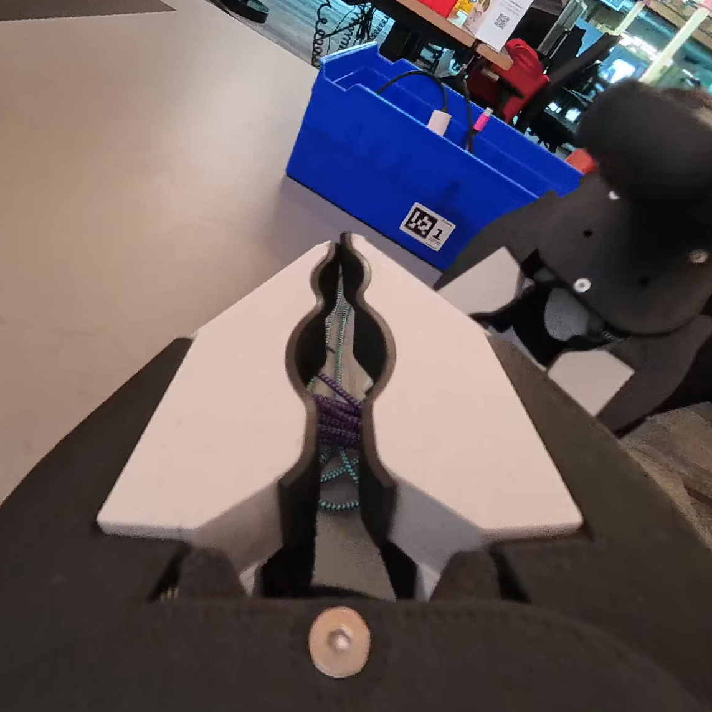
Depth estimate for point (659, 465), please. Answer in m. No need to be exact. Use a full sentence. Along the camera's viewing axis, point (659, 465) is 1.91 m out.
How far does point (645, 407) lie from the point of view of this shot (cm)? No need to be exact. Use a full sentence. The z-distance from the camera to point (645, 407) is 20 cm.
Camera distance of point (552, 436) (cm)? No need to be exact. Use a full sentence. The camera is separated from point (552, 436) by 8 cm.
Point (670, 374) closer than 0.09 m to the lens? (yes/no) No
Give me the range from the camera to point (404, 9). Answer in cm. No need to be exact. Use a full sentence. Point (404, 9) sits 152 cm from the camera.
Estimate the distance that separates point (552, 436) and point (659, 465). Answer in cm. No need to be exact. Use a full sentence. The straight-line distance between point (552, 436) and point (659, 465) is 215 cm.
